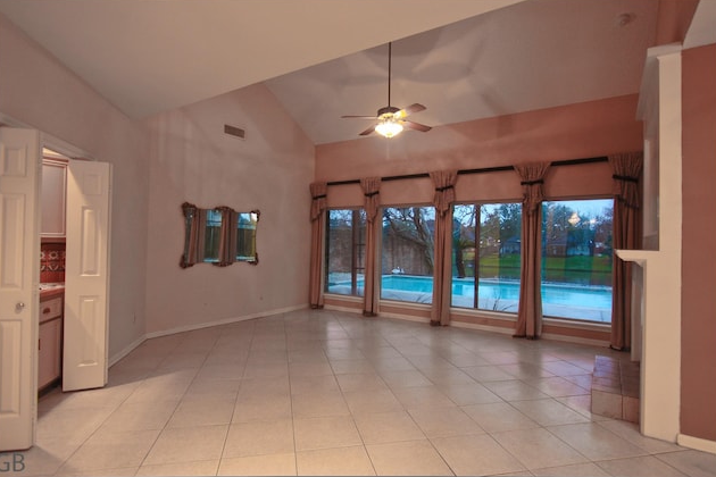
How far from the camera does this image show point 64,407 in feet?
9.68

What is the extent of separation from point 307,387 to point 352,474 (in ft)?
4.51

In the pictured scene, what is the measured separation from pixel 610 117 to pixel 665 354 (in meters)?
3.76

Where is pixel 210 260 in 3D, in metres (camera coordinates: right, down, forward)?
(-2.43, 0.37, 5.76)

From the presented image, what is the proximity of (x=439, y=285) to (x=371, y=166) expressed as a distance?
2.65m

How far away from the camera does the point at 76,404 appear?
118 inches

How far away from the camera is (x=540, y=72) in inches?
195

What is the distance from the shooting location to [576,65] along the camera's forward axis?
4764 millimetres

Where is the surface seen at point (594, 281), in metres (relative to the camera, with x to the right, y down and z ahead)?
(3.59, 0.65, 5.32)

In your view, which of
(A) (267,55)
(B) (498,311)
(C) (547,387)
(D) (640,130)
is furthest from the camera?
(B) (498,311)

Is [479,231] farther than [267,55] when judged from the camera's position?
Yes

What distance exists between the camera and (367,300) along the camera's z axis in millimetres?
6846

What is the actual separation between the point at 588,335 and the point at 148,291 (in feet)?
21.0

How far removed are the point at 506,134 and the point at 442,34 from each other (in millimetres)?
1917

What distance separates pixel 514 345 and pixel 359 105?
15.5ft

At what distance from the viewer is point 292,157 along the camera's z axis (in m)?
7.11

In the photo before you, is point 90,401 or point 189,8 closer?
point 189,8

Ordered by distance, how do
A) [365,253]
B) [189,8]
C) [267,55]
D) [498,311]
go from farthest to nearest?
1. [365,253]
2. [498,311]
3. [267,55]
4. [189,8]

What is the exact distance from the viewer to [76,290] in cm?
324

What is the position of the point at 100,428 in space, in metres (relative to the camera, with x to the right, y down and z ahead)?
(-1.92, 1.42, 2.61)

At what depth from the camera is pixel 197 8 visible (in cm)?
217

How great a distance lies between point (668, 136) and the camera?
260cm
